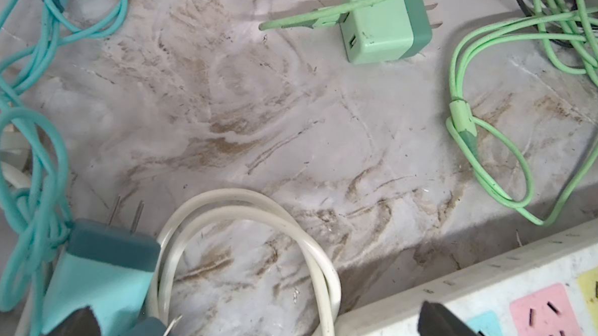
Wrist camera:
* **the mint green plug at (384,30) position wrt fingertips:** right by 2.9 inches, up by 1.9 inches, forward by 5.6 inches
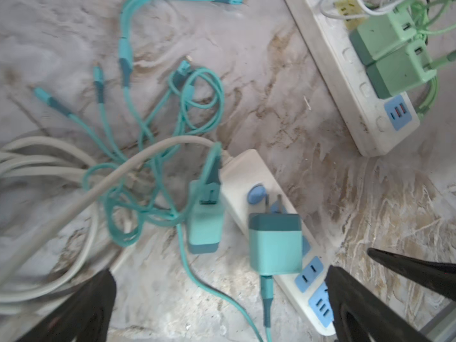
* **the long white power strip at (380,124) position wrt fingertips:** right by 7.2 inches, up by 0.3 inches, forward by 6.9 inches
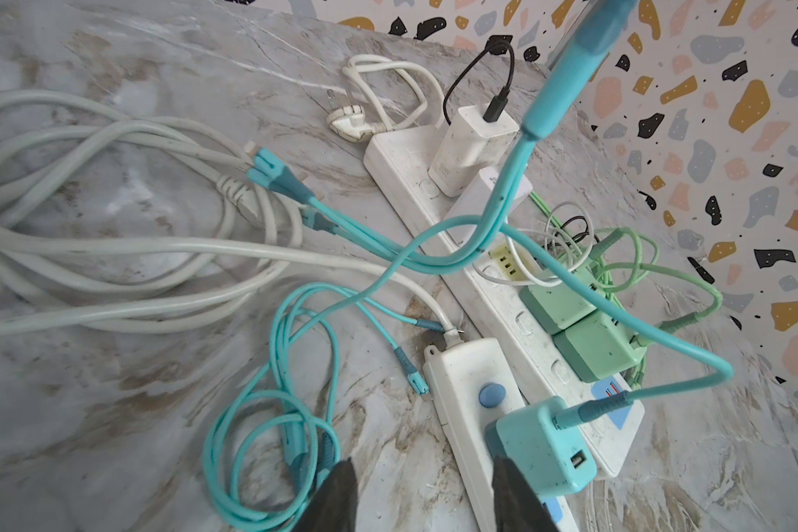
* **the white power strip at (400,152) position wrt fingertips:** left by 0.9 inches, up by 1.9 inches, forward by 9.2 inches
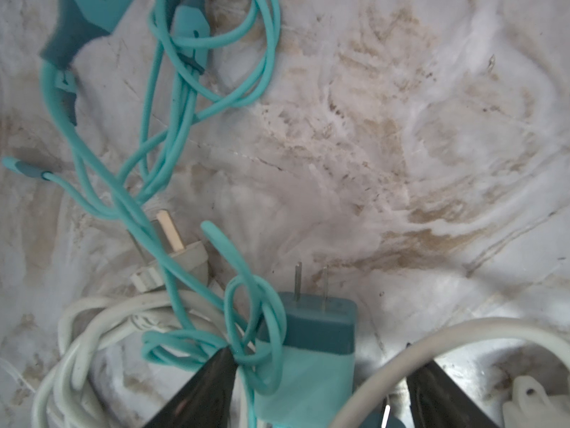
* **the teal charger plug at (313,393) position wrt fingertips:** left by 0.1 inches, down by 0.3 inches, back by 0.3 inches
